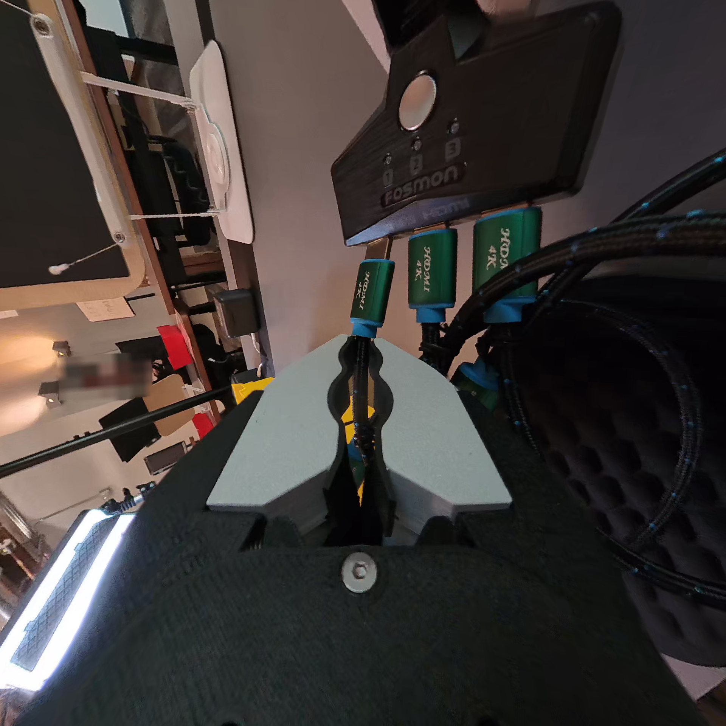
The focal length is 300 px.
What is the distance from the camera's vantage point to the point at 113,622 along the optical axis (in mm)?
47

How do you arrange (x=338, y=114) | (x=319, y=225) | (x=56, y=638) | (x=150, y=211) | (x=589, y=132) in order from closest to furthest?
1. (x=589, y=132)
2. (x=338, y=114)
3. (x=319, y=225)
4. (x=56, y=638)
5. (x=150, y=211)

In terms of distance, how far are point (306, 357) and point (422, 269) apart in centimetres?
5.3

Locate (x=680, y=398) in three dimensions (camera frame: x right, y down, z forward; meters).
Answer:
(0.109, 0.012, 0.105)

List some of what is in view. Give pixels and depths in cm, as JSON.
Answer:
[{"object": "black HDMI switch", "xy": [463, 133], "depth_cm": 9.0}, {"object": "green plug", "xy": [371, 290], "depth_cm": 12.5}]

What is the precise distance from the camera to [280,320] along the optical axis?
477mm

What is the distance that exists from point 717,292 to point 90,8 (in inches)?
200.63

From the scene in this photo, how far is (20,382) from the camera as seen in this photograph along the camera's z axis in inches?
182.81

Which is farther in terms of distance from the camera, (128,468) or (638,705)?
(128,468)

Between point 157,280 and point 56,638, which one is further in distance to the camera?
point 157,280

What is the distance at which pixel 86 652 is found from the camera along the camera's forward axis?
4.4 cm

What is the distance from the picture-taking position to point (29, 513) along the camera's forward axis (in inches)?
158.20

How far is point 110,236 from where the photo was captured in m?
0.387

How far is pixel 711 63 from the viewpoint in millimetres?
99

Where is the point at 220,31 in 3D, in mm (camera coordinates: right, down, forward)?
(-163, -379, 348)

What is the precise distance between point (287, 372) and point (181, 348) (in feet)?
6.460

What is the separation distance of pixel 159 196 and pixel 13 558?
4372 mm

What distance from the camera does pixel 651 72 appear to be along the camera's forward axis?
10.9 centimetres
